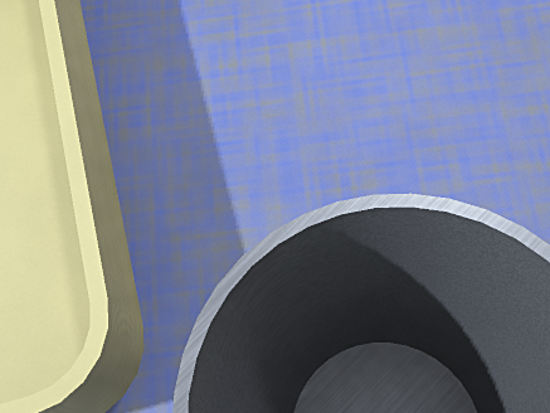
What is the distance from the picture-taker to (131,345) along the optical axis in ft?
0.76

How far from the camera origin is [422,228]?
162 millimetres

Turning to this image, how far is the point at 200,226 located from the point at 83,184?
0.159 ft

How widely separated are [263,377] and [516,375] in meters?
0.06

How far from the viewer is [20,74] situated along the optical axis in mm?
283

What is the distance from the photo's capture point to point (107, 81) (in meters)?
0.28

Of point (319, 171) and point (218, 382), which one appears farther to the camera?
point (319, 171)

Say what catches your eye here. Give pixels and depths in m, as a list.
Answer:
- cup [417, 355]: 0.231 m

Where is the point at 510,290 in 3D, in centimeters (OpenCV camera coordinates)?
(5.3, 1.9, 16.7)

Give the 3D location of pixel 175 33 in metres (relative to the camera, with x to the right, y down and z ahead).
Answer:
(-0.039, -0.068, 0.286)

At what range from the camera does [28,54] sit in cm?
28.6

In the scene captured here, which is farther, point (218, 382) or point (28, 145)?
point (28, 145)

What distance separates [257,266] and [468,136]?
0.13 m

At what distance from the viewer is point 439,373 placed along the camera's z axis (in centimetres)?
22.9

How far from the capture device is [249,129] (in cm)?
26.8

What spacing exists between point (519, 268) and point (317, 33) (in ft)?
0.49

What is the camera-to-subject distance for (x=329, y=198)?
0.840 feet
